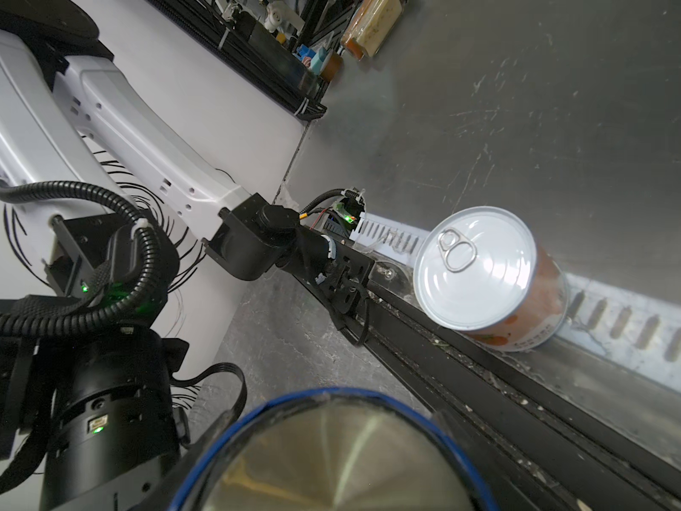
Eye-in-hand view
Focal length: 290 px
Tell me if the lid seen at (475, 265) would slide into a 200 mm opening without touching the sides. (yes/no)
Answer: Yes
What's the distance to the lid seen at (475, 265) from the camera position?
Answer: 0.178 m
